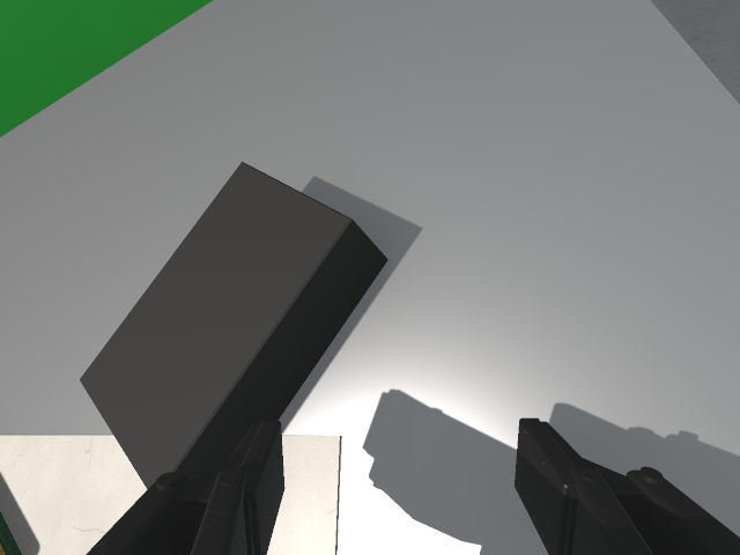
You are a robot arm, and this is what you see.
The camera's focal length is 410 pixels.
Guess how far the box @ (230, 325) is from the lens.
roughly 162 mm
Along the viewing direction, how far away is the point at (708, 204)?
roughly 150 mm
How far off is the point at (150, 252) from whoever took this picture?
roughly 268 mm
